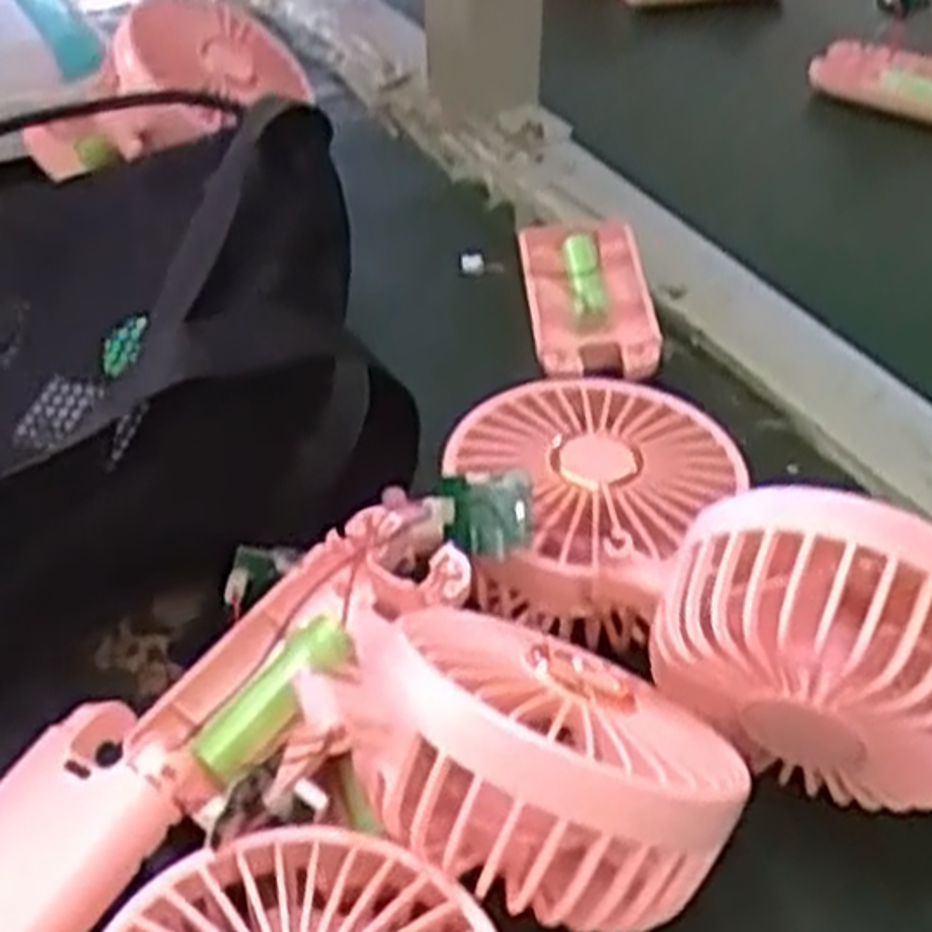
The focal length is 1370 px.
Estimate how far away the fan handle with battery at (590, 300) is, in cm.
51.1
